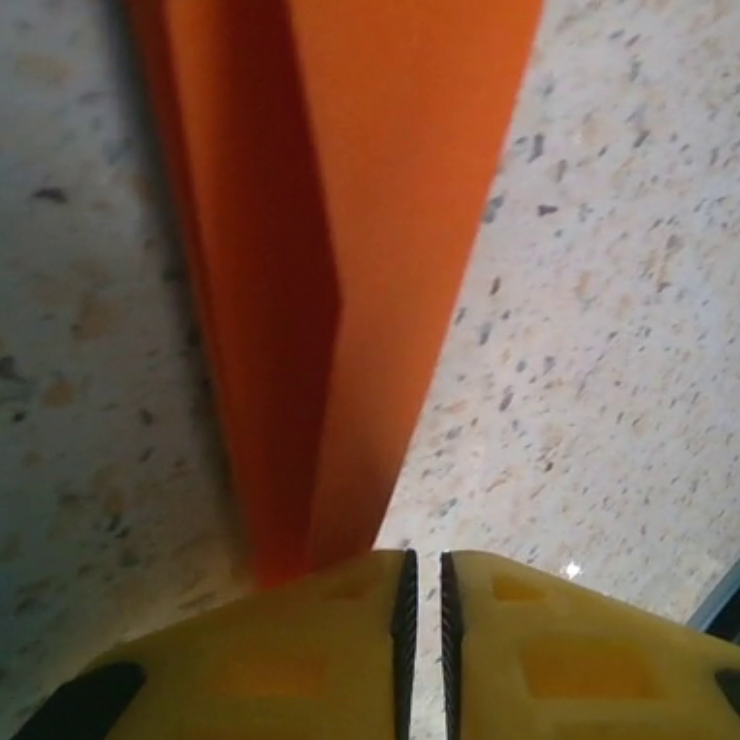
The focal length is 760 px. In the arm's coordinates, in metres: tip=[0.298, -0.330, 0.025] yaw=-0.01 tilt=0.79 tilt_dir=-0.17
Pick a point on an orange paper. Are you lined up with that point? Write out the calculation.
Orange paper: at (334, 0)
Where the gripper would land if it went straight down: (361, 528)
Error right in the picture ≈ -0.006 m
Error up in the picture ≈ 0.069 m
Picture right, in the arm's axes = (cos(yaw), sin(yaw)) = (cos(-0.01), sin(-0.01)) = (1.000, -0.010)
Picture up, in the arm's axes = (-sin(yaw), cos(yaw)) = (0.010, 1.000)
Move = error right × picture right + error up × picture up = -0.006 × (1.000, -0.010) + 0.069 × (0.010, 1.000) = (-0.005, 0.069) m
New position = tip + move = (0.298, -0.330) + (-0.005, 0.069) = (0.293, -0.261) m
Length of the move = √((-0.005)² + 0.069²) = 0.069 m
Lined up (within 0.02 m)? 0.069 ≥ 0.02, so no
